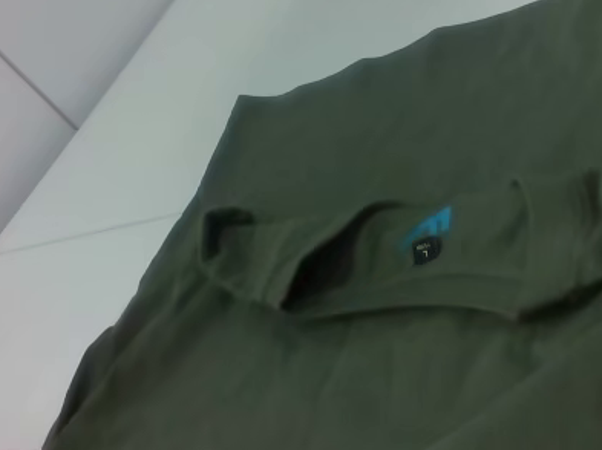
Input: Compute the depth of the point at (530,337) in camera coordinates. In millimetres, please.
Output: around 386 millimetres
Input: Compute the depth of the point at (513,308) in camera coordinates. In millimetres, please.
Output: around 401 millimetres
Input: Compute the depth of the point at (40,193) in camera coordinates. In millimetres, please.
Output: around 1047 millimetres
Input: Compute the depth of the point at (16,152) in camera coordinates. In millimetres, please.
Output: around 1116 millimetres
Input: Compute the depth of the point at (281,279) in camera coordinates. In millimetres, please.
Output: around 557 millimetres
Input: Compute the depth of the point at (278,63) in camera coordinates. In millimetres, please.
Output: around 839 millimetres
